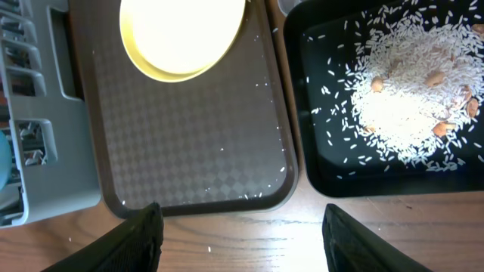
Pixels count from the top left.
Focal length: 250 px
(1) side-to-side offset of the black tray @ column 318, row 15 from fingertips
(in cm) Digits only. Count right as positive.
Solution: +7.8
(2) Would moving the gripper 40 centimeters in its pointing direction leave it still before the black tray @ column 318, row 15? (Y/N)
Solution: N
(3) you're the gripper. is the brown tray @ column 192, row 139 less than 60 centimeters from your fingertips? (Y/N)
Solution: Y
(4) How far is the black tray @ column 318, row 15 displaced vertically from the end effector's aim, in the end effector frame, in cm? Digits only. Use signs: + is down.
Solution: -7.9
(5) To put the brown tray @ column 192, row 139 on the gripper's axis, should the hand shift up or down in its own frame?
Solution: down
